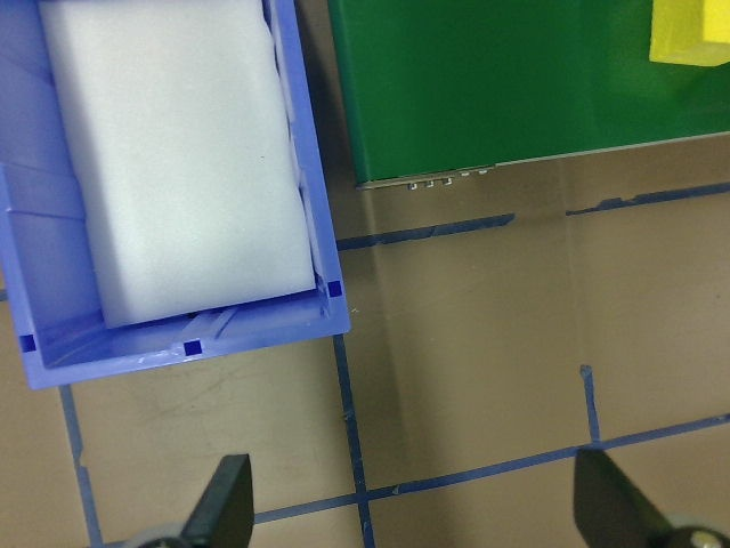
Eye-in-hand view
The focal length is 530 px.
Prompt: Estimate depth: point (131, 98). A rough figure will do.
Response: 0.41 metres

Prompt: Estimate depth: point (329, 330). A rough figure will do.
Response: 0.34 metres

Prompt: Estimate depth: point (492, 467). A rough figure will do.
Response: 0.51 metres

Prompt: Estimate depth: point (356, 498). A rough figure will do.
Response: 0.49 metres

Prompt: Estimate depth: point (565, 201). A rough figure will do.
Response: 0.50 metres

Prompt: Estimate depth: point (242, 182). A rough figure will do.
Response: 0.43 metres

